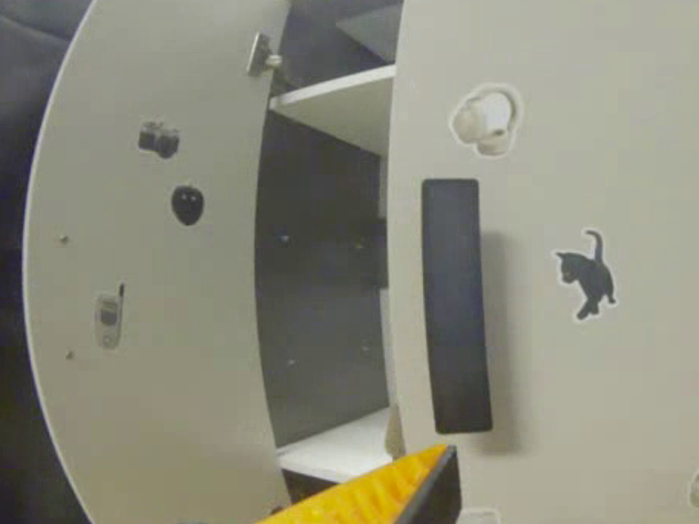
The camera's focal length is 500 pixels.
the point at (170, 248) depth estimate (cm)	45
the point at (635, 81) depth from viewpoint (cm)	27
camera proximity the point at (506, 258) vs the point at (310, 239)	point at (506, 258)
distance from camera to the point at (345, 324) (cm)	69
the point at (232, 461) depth (from camera) (cm)	47
the point at (374, 5) distance to camera (cm)	60
